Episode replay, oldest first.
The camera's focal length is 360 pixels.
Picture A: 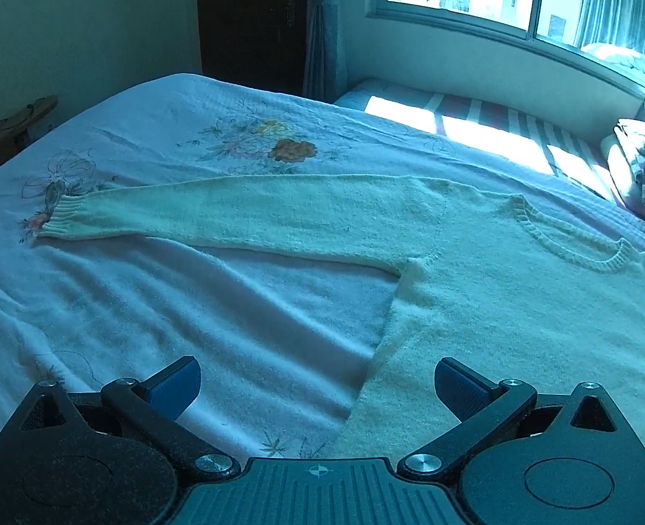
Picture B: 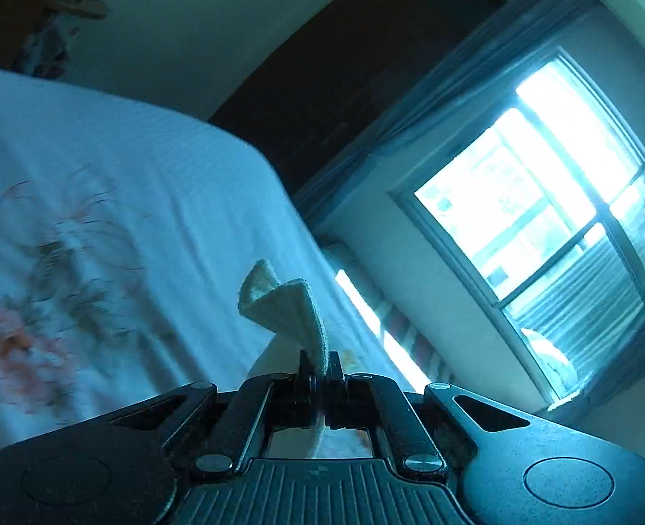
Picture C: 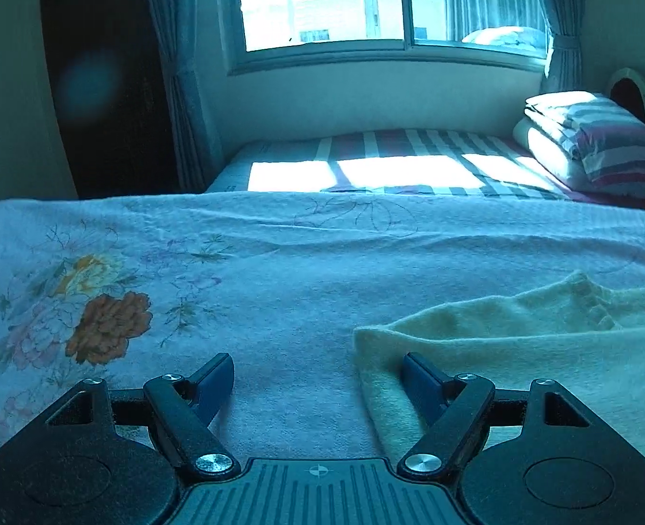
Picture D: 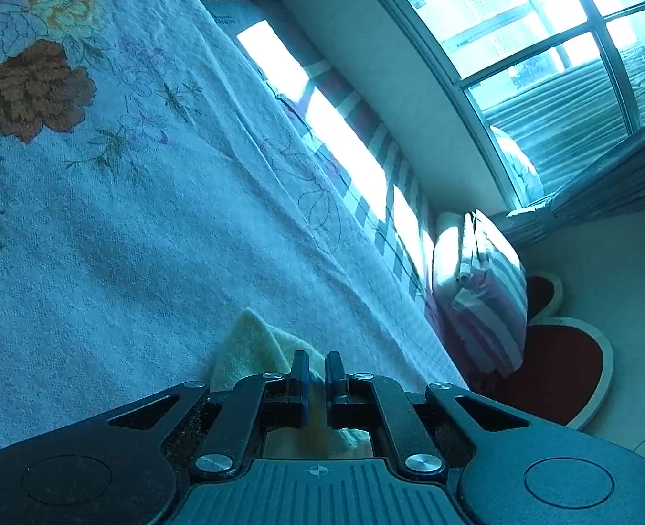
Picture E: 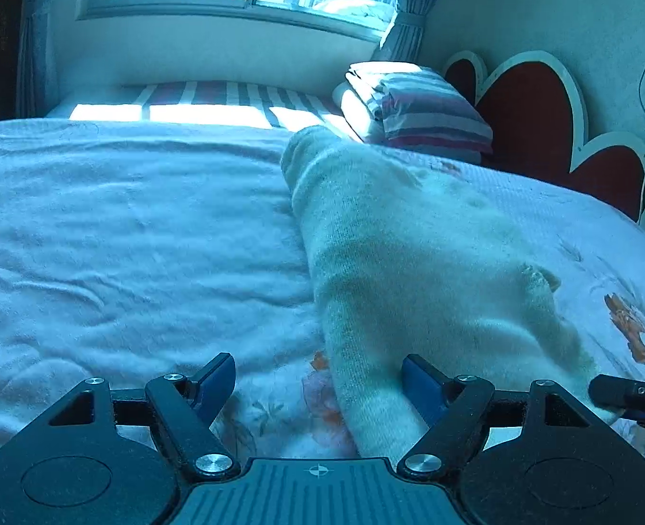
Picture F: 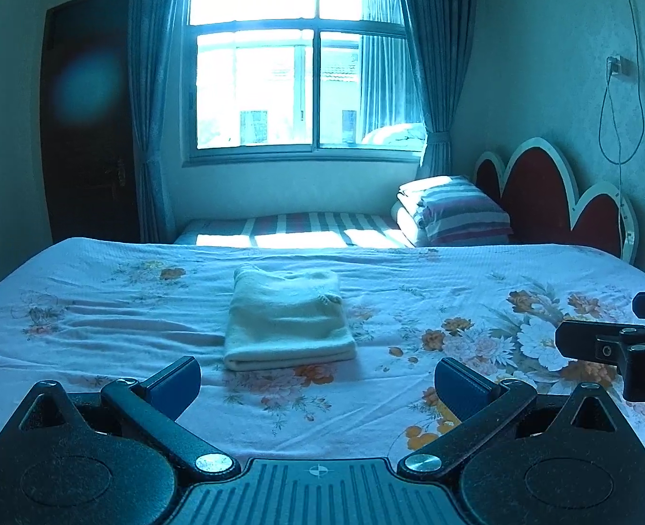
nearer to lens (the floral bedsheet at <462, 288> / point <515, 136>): the floral bedsheet at <462, 288>
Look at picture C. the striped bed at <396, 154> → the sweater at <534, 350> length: 1.282 m
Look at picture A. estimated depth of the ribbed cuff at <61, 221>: 0.327 m
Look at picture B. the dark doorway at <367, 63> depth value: 1.832 m
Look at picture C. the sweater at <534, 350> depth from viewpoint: 0.142 m
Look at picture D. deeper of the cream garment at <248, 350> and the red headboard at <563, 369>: the red headboard
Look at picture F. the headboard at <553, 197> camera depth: 1.487 m
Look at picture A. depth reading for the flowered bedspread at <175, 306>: 0.256 m
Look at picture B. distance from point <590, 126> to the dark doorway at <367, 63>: 1.382 m
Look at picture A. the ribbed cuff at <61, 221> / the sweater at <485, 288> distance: 0.440 m
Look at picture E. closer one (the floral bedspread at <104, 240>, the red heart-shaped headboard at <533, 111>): the floral bedspread
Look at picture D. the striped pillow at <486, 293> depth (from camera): 1.215 m
